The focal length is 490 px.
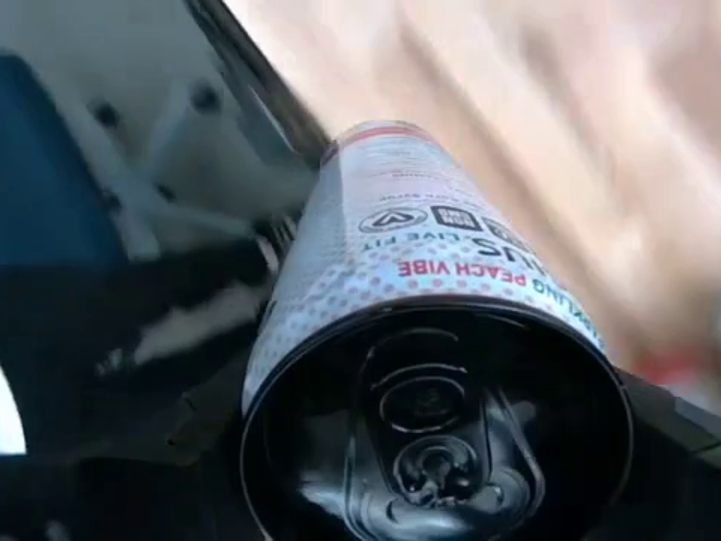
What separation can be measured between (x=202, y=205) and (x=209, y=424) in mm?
1473

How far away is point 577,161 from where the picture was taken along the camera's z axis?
30.3 centimetres

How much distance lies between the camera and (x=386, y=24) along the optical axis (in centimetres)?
33.1

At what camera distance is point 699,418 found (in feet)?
0.214

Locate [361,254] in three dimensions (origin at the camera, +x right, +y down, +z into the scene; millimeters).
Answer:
(0, -2, 77)

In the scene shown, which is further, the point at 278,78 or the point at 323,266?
the point at 278,78

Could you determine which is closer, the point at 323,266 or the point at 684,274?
the point at 323,266

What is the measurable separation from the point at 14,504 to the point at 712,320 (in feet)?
1.167

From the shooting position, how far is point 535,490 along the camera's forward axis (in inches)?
2.88

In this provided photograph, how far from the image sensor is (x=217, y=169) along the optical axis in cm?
140.3

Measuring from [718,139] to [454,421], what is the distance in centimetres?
29.4

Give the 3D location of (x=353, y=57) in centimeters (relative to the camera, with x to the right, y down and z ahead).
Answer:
(-0.4, -15.1, 34.5)

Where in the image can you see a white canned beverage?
(412, 257)

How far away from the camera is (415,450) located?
0.072m

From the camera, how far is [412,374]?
7.0 cm

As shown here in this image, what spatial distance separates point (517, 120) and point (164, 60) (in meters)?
1.384

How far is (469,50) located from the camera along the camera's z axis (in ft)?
1.028
